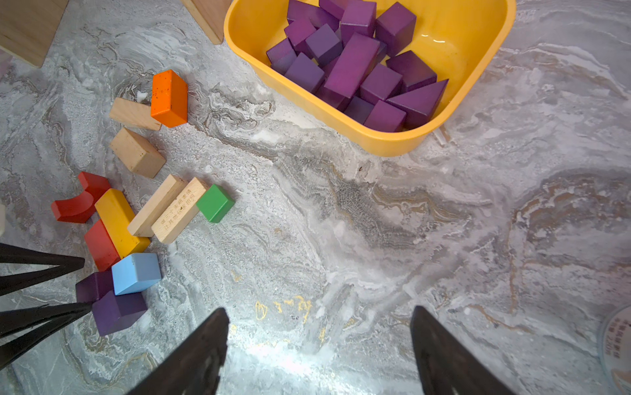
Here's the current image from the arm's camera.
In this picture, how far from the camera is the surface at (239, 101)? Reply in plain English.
The distance between the lens and the surface at (239, 101) is 0.290 m.
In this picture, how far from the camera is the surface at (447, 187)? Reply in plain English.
The distance between the lens and the surface at (447, 187) is 0.210 m.
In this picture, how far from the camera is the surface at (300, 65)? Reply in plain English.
The distance between the lens and the surface at (300, 65) is 0.213 m.
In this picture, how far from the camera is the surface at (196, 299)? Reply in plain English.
The distance between the lens and the surface at (196, 299) is 0.240 m.
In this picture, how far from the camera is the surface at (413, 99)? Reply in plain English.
The distance between the lens and the surface at (413, 99) is 0.203 m.
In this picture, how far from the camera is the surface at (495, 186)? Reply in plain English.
The distance between the lens and the surface at (495, 186) is 0.201 m.
